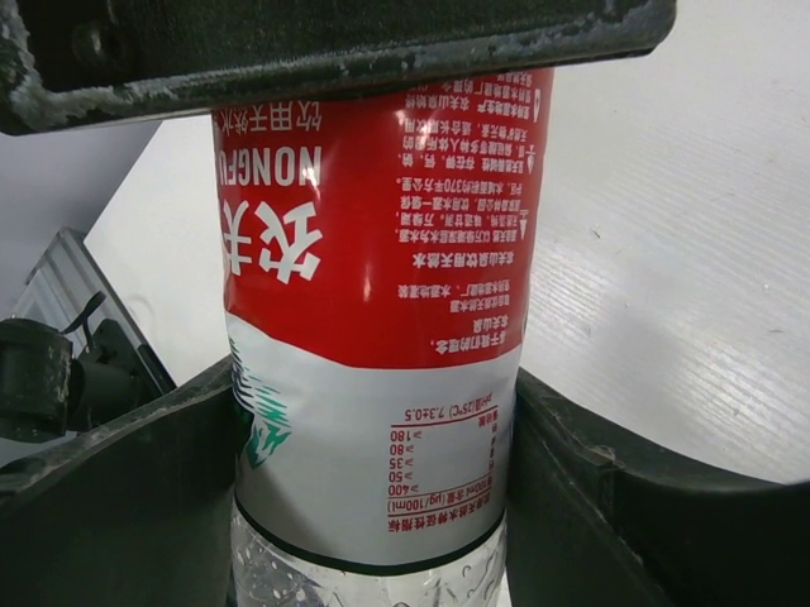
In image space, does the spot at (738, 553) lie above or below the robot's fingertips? below
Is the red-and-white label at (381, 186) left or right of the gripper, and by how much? right 3 mm
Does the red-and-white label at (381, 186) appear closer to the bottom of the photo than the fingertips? no
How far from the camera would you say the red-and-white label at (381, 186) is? 83 mm
